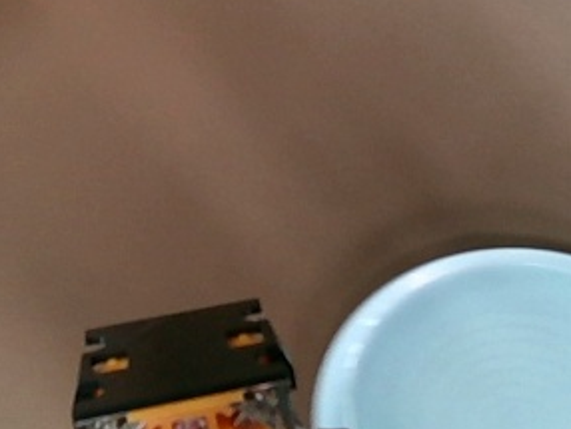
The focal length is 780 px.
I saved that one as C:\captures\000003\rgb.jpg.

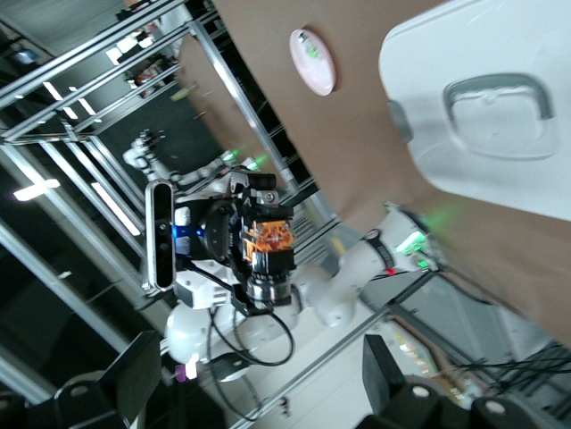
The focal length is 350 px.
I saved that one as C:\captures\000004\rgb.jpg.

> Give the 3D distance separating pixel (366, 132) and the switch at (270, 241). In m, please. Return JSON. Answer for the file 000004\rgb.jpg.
{"value_m": 0.768}
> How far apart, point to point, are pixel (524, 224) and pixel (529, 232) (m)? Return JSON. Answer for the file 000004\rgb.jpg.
{"value_m": 0.019}
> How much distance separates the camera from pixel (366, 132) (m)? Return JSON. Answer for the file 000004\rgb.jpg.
{"value_m": 0.938}
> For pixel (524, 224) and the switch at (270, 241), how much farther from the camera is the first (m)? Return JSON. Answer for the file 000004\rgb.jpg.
{"value_m": 0.385}
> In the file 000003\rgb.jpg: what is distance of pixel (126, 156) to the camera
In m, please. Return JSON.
{"value_m": 0.386}
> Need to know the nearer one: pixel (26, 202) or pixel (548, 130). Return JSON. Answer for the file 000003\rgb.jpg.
{"value": "pixel (548, 130)"}
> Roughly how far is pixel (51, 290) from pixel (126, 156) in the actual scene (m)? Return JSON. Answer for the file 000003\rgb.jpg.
{"value_m": 0.092}
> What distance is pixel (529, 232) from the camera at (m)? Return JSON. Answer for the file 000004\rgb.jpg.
{"value_m": 0.633}
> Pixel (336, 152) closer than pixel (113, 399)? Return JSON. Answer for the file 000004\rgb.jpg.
{"value": false}
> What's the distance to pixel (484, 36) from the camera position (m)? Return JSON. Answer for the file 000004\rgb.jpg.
{"value_m": 0.299}
